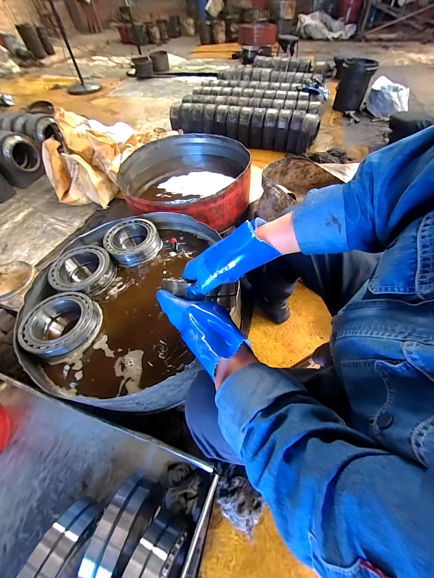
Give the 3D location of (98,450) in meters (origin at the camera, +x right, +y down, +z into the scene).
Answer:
(-0.304, 0.416, 0.635)

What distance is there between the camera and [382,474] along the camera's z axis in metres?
0.163

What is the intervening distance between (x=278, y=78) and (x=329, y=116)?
54.4cm

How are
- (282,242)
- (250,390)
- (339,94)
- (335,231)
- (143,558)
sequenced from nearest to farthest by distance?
(250,390) → (335,231) → (282,242) → (143,558) → (339,94)

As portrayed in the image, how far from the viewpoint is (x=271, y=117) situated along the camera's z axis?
60.82 inches

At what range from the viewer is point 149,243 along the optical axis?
0.725 metres

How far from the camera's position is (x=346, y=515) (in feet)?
0.545

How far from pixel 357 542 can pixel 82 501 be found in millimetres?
573

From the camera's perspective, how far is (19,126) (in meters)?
1.576

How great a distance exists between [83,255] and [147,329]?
1.084 ft

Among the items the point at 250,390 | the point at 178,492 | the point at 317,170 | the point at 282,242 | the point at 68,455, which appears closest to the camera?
the point at 250,390

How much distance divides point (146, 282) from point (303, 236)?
1.605 ft

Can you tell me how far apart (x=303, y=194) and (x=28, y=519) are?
1.278 metres

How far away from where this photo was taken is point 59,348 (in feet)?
1.809

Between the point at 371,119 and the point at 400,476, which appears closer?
the point at 400,476

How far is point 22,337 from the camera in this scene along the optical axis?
1.848 ft

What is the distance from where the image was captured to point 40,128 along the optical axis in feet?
5.056

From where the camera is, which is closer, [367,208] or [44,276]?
[367,208]

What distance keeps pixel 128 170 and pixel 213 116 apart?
1026 millimetres

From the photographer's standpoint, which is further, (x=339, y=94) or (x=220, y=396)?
(x=339, y=94)

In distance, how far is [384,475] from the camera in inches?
6.37

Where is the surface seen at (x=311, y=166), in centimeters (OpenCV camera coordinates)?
(41.6, -54.2, 94.2)

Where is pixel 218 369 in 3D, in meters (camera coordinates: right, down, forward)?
(0.004, 0.116, 0.341)
